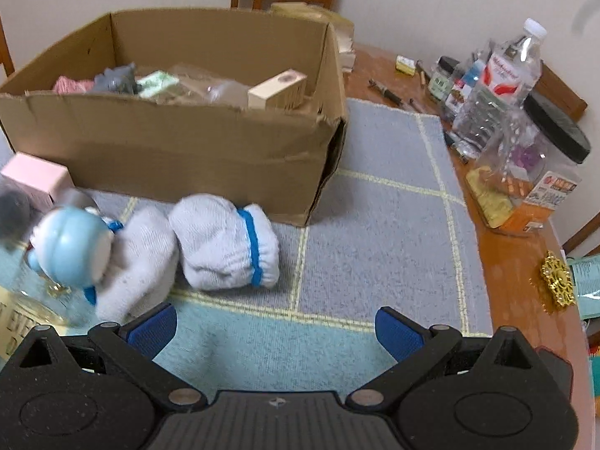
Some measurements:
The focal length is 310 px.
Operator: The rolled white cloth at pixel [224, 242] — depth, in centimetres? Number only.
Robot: 18
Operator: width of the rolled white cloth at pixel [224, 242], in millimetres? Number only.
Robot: 60
